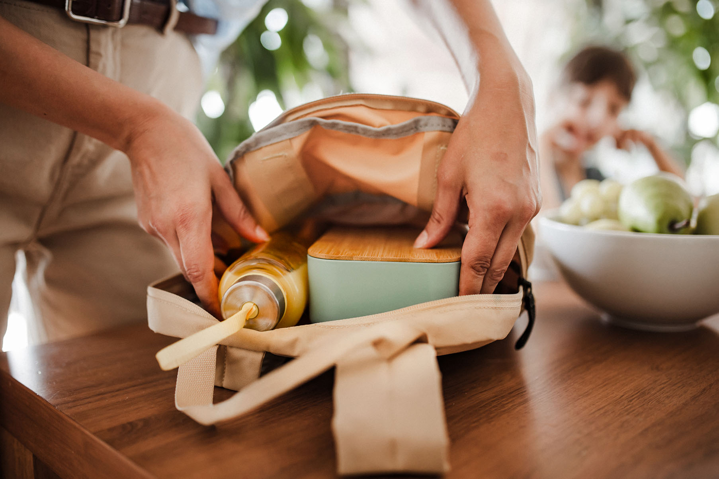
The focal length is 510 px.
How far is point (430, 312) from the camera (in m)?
0.389
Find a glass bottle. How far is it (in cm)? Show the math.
Position in the image: (267, 283)
Edges: (226, 318), (299, 243)
Size in pixels = √((299 - 226)² + (318 - 243)²) = 105 px
Actual size ≈ 8.3 cm
Depth = focal length · actual size / size in pixels = 510 · 8.3 / 105 = 40.3 cm
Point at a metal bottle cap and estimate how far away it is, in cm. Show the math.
Position in the image: (257, 296)
Edges: (225, 291), (284, 309)
Size in pixels = √((284 - 225)² + (309 - 291)²) = 62 px
Actual size ≈ 4.7 cm
Depth = focal length · actual size / size in pixels = 510 · 4.7 / 62 = 38.7 cm
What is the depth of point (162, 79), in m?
0.648
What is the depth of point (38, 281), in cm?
70.2
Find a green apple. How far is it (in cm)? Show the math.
Position in the image: (655, 205)
Edges: (619, 201), (692, 209)
Size in pixels = √((692 - 619)² + (209 - 201)²) = 73 px
Actual size ≈ 7.7 cm
Depth = focal length · actual size / size in pixels = 510 · 7.7 / 73 = 53.8 cm
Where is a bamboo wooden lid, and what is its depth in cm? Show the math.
Position in the image: (384, 245)
Edges: (312, 245), (460, 248)
Size in pixels = √((460 - 312)² + (248 - 245)²) = 148 px
Actual size ≈ 12.7 cm
Depth = focal length · actual size / size in pixels = 510 · 12.7 / 148 = 43.8 cm
